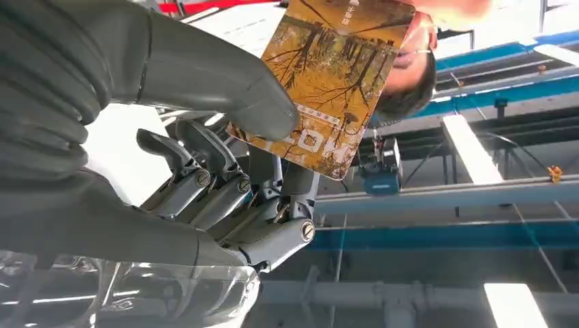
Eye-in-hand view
Question: Guess how far the point at [409, 199] is from the lens. Use a full sentence.
Answer: As far as I can tell, the point at [409, 199] is 8.1 ft from the camera.

Question: Is the separation between the point at [393, 149] and the camera under 4 ft? Answer yes or no.
Answer: No.

Question: Checking: how far is the point at [405, 197] from my camera right now? Use a full sentence.
Answer: The point at [405, 197] lies at roughly 8.1 ft from the camera.

Question: How far back from the lens is the point at [392, 306]? Use a full sentence.
Answer: The estimated depth of the point at [392, 306] from the camera is 6.4 ft.

Question: which is deeper the point at [478, 172] or the point at [402, 290]
Use a full sentence.
Answer: Of the pair the point at [478, 172] and the point at [402, 290], the one farther out is the point at [478, 172].

Question: Depth of the point at [438, 296] from the viewer? Use a full sentence.
Answer: From the lens, the point at [438, 296] is about 6.3 ft away.

Question: Measure how far the point at [393, 149] and the point at [478, 172] are from each other. Use a full sentence.
Answer: The point at [393, 149] and the point at [478, 172] sit about 3.2 ft from each other.

